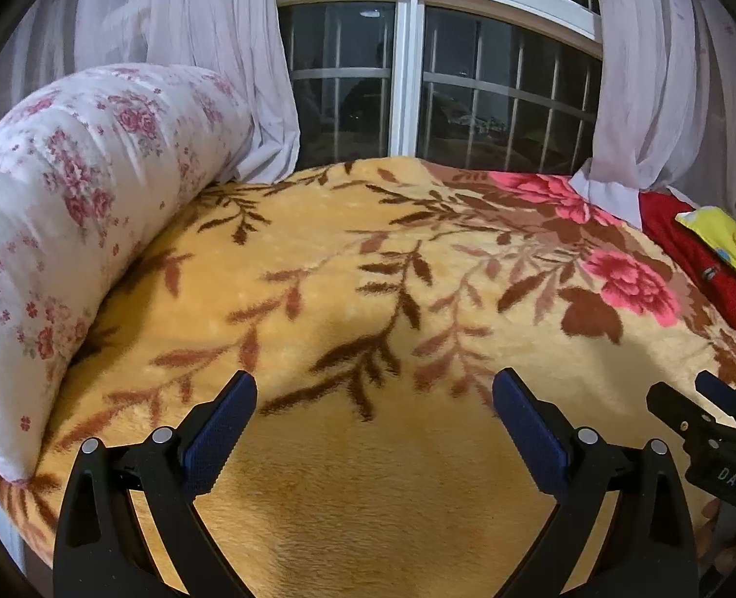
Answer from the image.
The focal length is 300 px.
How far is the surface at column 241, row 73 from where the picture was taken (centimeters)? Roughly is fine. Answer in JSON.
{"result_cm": 41}
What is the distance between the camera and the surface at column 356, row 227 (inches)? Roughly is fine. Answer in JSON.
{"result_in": 15}
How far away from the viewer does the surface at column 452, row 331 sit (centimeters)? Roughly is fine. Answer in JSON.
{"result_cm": 24}
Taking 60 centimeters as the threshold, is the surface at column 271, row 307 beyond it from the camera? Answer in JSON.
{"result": false}
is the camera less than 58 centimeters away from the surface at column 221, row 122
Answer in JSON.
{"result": true}
